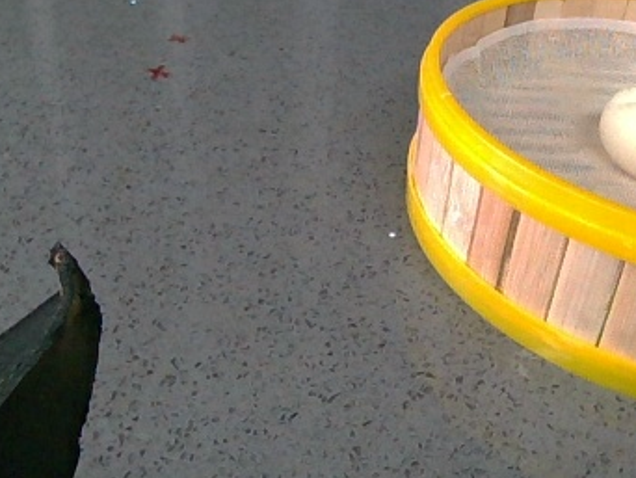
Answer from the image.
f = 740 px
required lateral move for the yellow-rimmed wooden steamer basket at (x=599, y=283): right
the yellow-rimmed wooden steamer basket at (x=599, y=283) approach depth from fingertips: 102 mm
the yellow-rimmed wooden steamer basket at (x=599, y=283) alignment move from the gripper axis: 74 mm right, then 83 mm down
